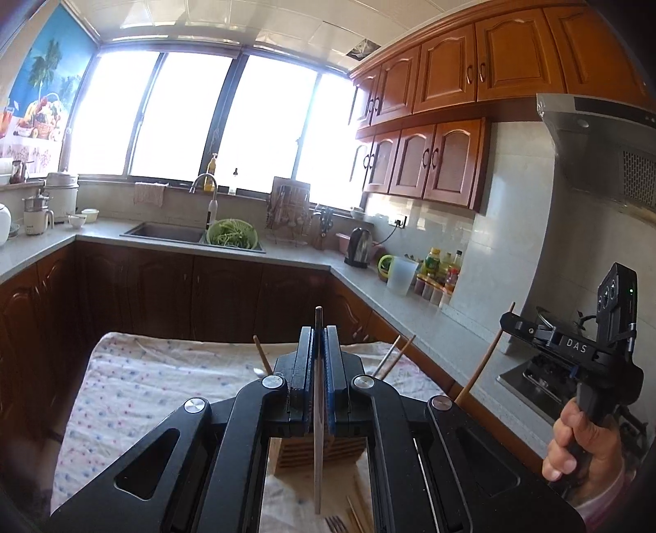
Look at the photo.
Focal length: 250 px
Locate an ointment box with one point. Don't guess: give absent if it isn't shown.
absent
Find the depth of the kettle near [359, 247]. Don't guess: give absent if it isn't shown.
1.46 meters
What's the z-distance of the spot at pixel [132, 189] from the camera?
1.33 meters
From where this photo was taken, how far away is the slatted wooden utensil holder? Don't guess: give absent if it isn't shown.
0.27 meters
what depth is the green colander at
Don't guess: give absent if it isn't shown.
1.41 meters
